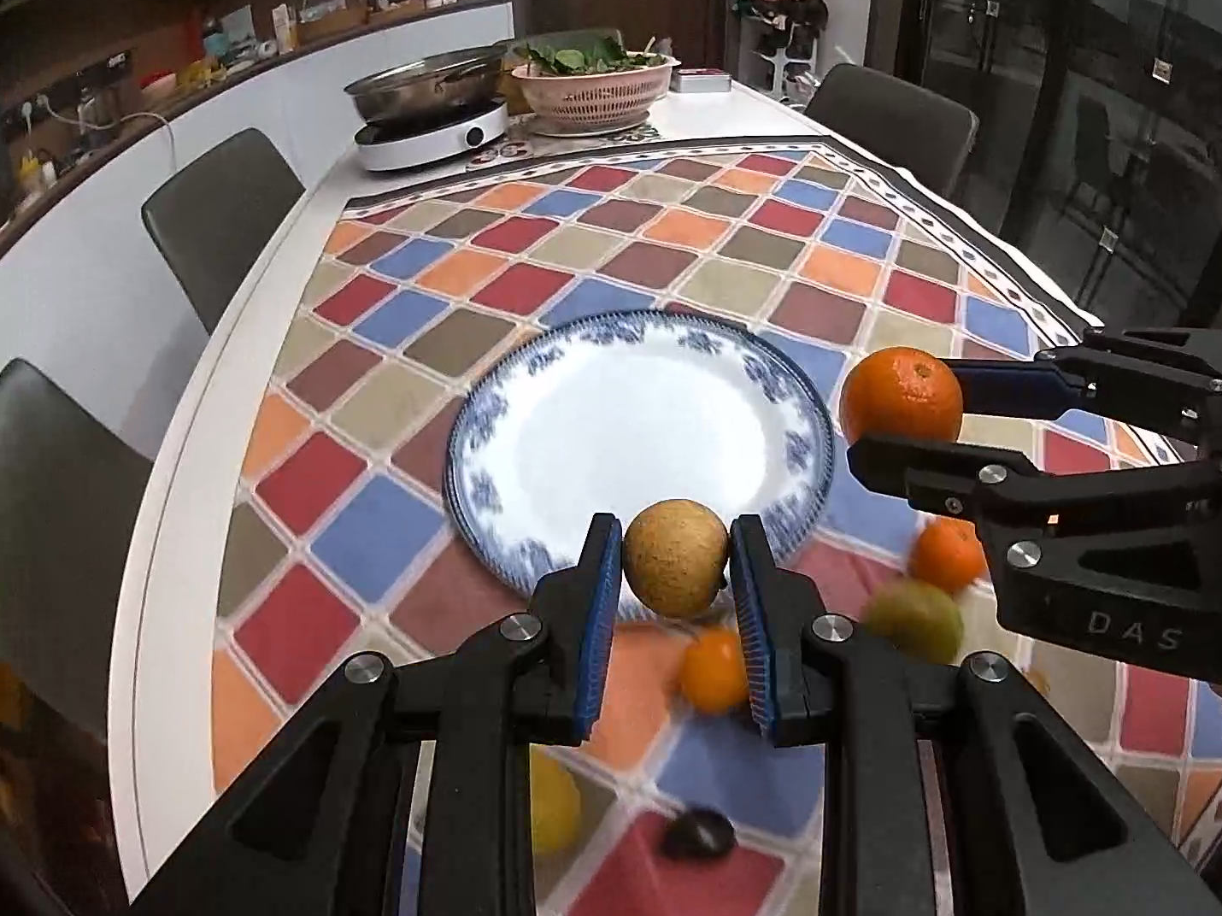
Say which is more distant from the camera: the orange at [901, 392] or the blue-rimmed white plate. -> blue-rimmed white plate
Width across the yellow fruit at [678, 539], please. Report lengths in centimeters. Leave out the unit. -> 2.2
